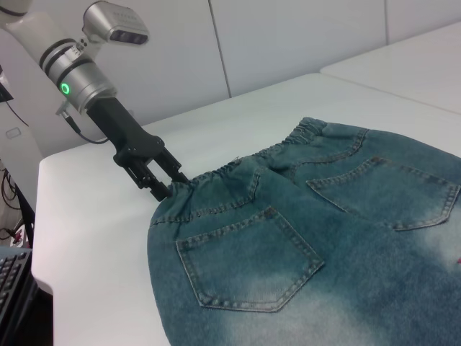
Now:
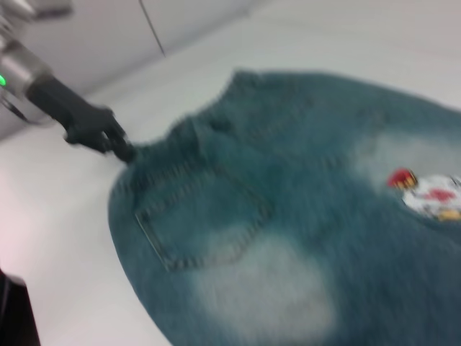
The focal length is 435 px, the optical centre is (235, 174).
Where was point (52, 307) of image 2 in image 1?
[73, 322]
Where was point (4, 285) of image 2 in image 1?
[29, 291]
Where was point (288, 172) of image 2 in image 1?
[347, 227]
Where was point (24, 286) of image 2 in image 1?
[51, 293]
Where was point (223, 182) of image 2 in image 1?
[274, 226]
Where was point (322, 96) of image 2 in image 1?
[391, 157]
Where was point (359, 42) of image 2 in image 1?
[435, 112]
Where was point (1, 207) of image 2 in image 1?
[45, 213]
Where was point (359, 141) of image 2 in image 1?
[431, 208]
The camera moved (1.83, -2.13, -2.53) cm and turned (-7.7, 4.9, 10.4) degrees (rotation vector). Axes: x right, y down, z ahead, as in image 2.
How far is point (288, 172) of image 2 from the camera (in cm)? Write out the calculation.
Same point in image 1: (347, 227)
Lens distortion: small
Corrected for the turn = (347, 227) rotated by (7.7, -4.9, -10.4) degrees = (310, 151)
Parallax in x = 310 - 288 = 22 px
Pixels from centre = 310 - 235 = 75 px
Depth = (focal length * move right - pixels from centre * move ahead) / parallax = (435 * 1.83 - 75 * (-2.53)) / 22 = (796.05 - (-189.75)) / 22 = 985.8 / 22 = 44.8 cm
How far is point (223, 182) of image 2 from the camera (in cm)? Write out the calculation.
Same point in image 1: (274, 226)
Lens distortion: small
Corrected for the turn = (274, 226) rotated by (7.7, -4.9, -10.4) degrees = (240, 163)
Parallax in y = 163 - 182 = -19 px
Pixels from centre = 163 - 174 = -11 px
Depth = (focal length * move down - pixels from centre * move ahead) / parallax = (435 * (-2.13) - (-11) * (-2.53)) / (-19) = (-926.55 - 27.83) / (-19) = -954.38 / (-19) = 50.2 cm
